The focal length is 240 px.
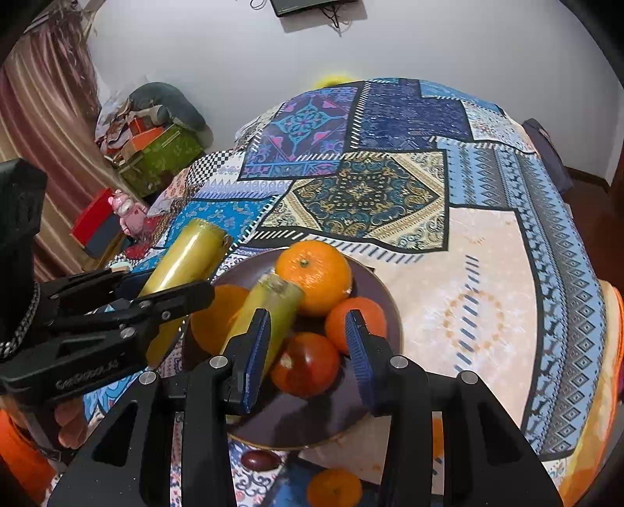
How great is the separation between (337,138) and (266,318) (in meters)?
0.371

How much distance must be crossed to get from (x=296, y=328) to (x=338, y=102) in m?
0.429

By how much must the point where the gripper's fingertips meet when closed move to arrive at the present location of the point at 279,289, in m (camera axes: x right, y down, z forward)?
(-0.018, -0.016, 0.027)

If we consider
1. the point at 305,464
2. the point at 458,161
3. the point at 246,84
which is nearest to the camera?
the point at 305,464

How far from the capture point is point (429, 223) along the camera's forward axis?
0.251 m

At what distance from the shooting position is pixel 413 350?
0.171 m

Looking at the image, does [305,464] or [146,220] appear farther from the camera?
[146,220]

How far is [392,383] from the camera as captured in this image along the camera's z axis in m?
0.065

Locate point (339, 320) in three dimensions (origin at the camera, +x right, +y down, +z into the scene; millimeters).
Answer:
(25, 44, 169)

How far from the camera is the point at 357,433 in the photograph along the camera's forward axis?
0.142 metres

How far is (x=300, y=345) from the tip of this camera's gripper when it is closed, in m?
0.038

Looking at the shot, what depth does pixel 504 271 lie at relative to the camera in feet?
0.539

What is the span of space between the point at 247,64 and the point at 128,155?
2.808 ft

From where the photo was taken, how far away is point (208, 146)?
1495 millimetres

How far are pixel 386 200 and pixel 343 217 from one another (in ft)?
0.195

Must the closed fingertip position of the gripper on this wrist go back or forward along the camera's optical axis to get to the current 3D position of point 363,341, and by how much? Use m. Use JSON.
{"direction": "back", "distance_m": 0.042}

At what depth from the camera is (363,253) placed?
249 millimetres

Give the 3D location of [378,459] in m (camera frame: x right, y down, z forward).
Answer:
(0.054, 0.146, 0.124)

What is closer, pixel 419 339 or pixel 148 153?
pixel 419 339

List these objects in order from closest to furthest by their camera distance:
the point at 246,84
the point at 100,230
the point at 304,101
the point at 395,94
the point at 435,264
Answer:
1. the point at 435,264
2. the point at 395,94
3. the point at 304,101
4. the point at 100,230
5. the point at 246,84

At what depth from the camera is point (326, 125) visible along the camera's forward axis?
15.66 inches

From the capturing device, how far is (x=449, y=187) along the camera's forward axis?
0.866 ft

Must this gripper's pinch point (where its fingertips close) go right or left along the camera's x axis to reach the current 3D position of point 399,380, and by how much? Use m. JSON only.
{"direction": "right", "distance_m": 0.029}

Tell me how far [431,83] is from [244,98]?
3.743ft

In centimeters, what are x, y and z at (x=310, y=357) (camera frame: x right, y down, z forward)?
(0.3, 6.5, 15.0)

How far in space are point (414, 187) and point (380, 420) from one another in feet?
0.897

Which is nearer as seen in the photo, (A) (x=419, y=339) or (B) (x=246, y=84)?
(A) (x=419, y=339)
